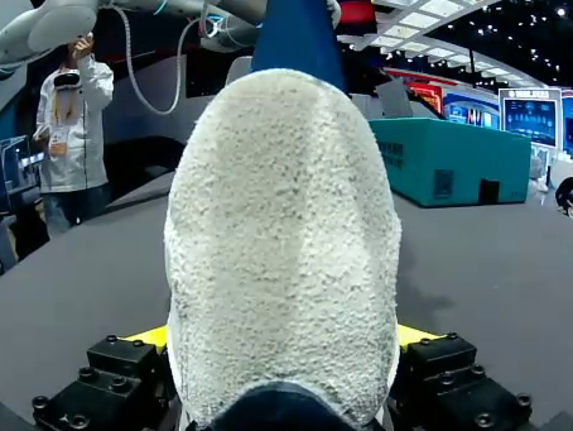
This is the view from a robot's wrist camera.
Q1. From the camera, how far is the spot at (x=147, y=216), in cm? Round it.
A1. About 41 cm

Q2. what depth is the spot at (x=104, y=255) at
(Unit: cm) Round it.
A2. About 27 cm

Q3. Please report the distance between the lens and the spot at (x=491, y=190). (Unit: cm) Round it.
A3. About 38 cm

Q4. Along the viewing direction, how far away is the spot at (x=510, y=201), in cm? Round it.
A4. About 40 cm

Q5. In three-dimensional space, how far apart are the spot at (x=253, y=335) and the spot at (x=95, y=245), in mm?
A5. About 355 mm

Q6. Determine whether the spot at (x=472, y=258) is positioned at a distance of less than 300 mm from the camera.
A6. Yes

